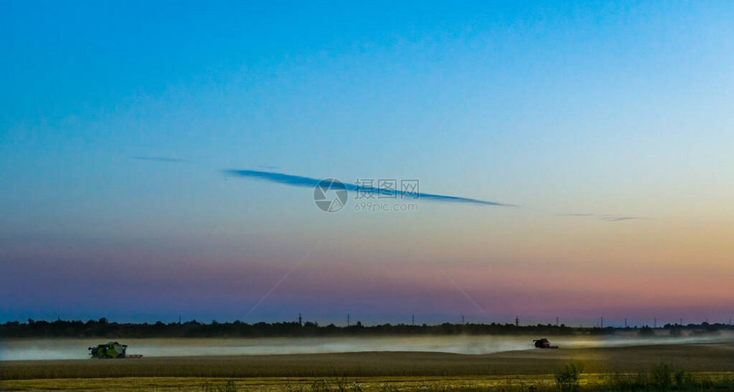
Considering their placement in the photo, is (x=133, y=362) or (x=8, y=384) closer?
(x=8, y=384)

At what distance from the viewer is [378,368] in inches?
2411

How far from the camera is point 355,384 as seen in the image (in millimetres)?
40312

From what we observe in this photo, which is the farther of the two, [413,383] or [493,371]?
[493,371]

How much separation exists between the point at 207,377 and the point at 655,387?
93.9ft

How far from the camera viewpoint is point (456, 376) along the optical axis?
5200 centimetres

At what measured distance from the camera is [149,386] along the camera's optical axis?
41.6 metres

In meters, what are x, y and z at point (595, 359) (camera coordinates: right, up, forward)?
(23.40, -16.75, 79.75)

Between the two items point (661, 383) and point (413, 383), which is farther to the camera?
point (413, 383)

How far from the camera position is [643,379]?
36.7 metres

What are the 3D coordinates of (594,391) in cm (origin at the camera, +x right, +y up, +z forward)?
(923, -795, 3158)

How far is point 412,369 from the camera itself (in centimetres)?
6078

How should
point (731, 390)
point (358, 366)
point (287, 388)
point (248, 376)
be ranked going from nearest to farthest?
point (731, 390)
point (287, 388)
point (248, 376)
point (358, 366)

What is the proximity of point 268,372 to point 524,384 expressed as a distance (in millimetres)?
21857

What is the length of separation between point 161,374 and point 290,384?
514 inches

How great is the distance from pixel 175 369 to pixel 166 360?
17157 millimetres

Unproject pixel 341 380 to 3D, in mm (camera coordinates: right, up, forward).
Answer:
(-1503, -11028, 46438)

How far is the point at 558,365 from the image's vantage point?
66625 millimetres

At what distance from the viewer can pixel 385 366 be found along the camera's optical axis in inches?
2527

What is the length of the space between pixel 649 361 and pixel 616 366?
10760mm

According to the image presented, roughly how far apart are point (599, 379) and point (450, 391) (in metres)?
9.99

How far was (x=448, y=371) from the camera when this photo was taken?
57281 millimetres

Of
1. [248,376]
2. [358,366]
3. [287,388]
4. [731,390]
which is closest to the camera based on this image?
[731,390]
